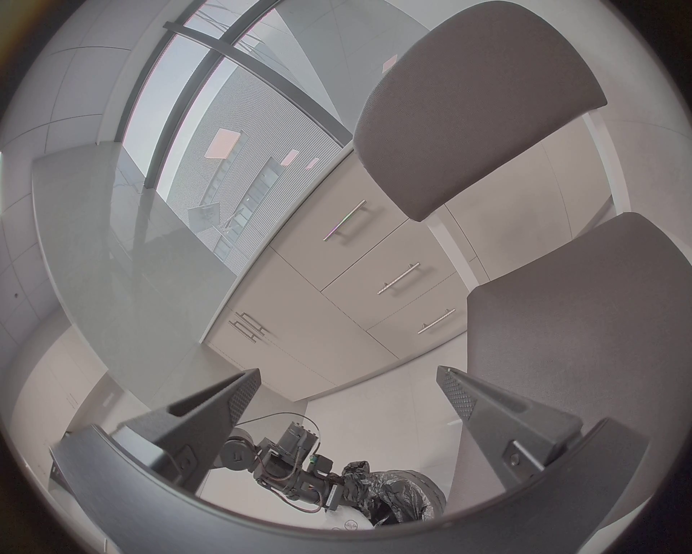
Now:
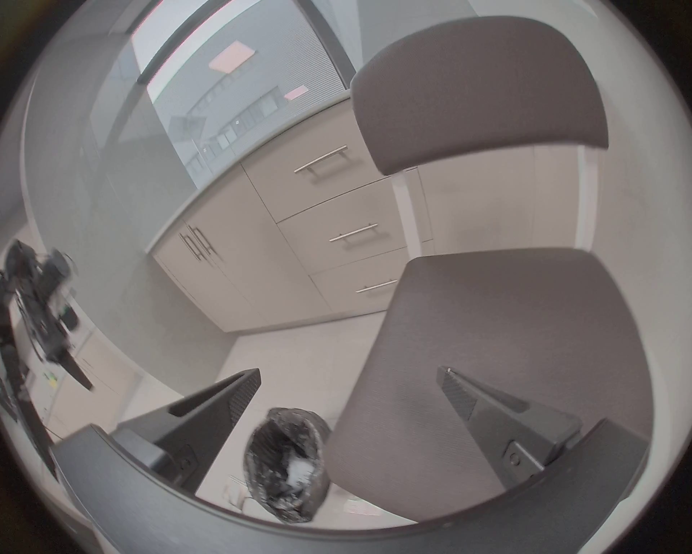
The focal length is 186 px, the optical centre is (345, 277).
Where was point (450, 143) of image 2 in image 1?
[473, 167]
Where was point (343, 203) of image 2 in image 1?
[379, 253]
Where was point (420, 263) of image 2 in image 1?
[481, 293]
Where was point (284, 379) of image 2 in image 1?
[365, 438]
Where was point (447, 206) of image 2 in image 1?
[479, 218]
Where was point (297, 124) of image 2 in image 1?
[311, 195]
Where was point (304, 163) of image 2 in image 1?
[331, 230]
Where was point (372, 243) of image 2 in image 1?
[419, 282]
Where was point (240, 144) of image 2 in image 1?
[260, 223]
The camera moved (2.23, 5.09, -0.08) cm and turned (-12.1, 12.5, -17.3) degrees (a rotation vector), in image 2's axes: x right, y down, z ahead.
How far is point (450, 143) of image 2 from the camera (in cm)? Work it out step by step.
In image 1: (473, 167)
Lens distortion: too large to triangulate
Depth ~ 20.5 cm
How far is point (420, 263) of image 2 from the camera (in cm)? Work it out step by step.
In image 1: (481, 293)
Lens distortion: too large to triangulate
Depth ~ 32.7 cm
